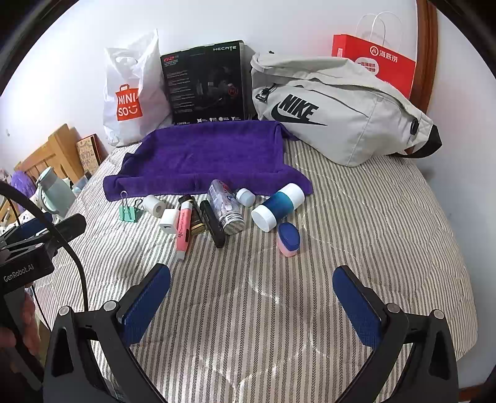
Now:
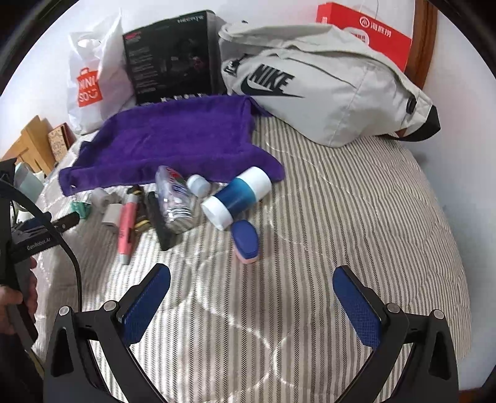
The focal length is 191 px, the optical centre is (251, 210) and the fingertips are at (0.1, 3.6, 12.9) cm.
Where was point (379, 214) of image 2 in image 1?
[389, 221]
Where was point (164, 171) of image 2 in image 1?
[218, 184]
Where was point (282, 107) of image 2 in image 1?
[308, 132]
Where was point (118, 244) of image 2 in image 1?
[177, 242]
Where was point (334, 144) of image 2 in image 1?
[351, 164]
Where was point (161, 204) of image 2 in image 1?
[215, 210]
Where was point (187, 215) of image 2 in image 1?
[240, 219]
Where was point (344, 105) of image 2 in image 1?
[359, 132]
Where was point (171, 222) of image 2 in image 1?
[226, 225]
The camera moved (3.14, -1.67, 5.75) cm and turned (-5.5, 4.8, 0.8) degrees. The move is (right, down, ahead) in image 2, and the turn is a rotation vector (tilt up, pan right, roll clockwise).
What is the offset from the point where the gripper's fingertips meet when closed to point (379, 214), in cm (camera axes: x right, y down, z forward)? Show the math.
Match in image 1: (389, 221)
Lens distortion: too large to triangulate
Estimated depth ~ 21.9 cm
Right of the camera ~ 17.5 cm
Down from the camera ~ 0.5 cm
From the fingertips = (right, down, depth) - fingertips = (17.5, 0.5, 21.9) - (0.1, 3.6, 12.9) = (17.4, -3.1, 9.0) cm
Between the fingers? no
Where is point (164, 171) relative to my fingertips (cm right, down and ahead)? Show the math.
Match in image 1: (218, 184)
Lens distortion: too large to triangulate
Estimated depth ~ 20.7 cm
Right of the camera ~ -10.4 cm
Down from the camera ~ -4.7 cm
From the fingertips = (right, down, depth) - fingertips = (-10.4, -4.7, 20.7) - (0.1, 3.6, 12.9) = (-10.5, -8.3, 7.8) cm
Between the fingers? no
